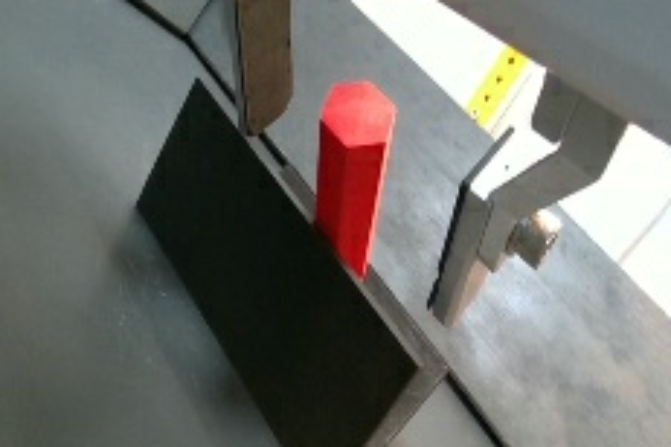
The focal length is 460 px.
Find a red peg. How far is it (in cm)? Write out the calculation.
Pixel: (358, 120)
Edge pixels: (319, 173), (382, 182)
Size in pixels = √((382 − 319)² + (182 − 173)²) = 64 px
Real size ≈ 2.5 cm
Depth = focal length × real size ÷ size in pixels = 460 × 2.5 ÷ 64 = 18.0 cm
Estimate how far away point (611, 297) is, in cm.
39.9
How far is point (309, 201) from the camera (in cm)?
24.2
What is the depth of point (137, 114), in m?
0.258
